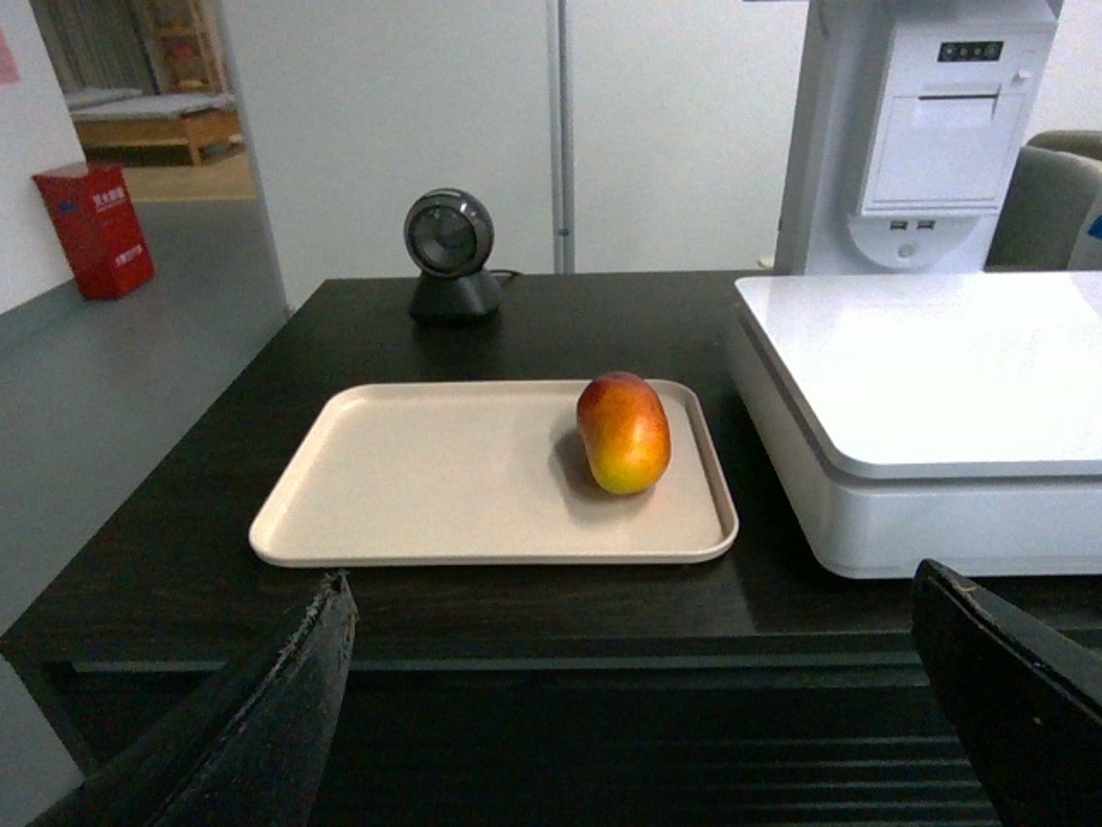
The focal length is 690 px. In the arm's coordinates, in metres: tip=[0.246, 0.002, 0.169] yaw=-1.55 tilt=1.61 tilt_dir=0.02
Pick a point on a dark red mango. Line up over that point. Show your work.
Dark red mango: pixel (622, 435)
Spot straight below the gripper: below the image
Error right in the image: about 0.026 m
Error up in the image: about 0.310 m
Image right, in the arm's axes = (cos(yaw), sin(yaw)) = (cos(-1.55), sin(-1.55)) = (0.021, -1.000)
Image up, in the arm's axes = (-sin(yaw), cos(yaw)) = (1.000, 0.021)
Move = error right * image right + error up * image up = 0.026 * (0.021, -1.000) + 0.310 * (1.000, 0.021) = (0.311, -0.019) m
New position = tip + move = (0.246, 0.002) + (0.311, -0.019) = (0.557, -0.017) m
Length of the move = sqrt(0.311^2 + (-0.019)^2) = 0.312 m
Lined up already (within 0.02 m)? 0.312 >= 0.02, so no
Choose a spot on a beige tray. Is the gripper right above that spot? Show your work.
Beige tray: pixel (433, 474)
Spot straight below the gripper: below the image
Error right in the image: about -0.104 m
Error up in the image: about 0.341 m
Image right, in the arm's axes = (cos(yaw), sin(yaw)) = (cos(-1.55), sin(-1.55)) = (0.021, -1.000)
Image up, in the arm's axes = (-sin(yaw), cos(yaw)) = (1.000, 0.021)
Move = error right * image right + error up * image up = -0.104 * (0.021, -1.000) + 0.341 * (1.000, 0.021) = (0.339, 0.111) m
New position = tip + move = (0.246, 0.002) + (0.339, 0.111) = (0.585, 0.113) m
Length of the move = sqrt(0.339^2 + 0.111^2) = 0.357 m
Lined up (within 0.02 m)? 0.357 >= 0.02, so no
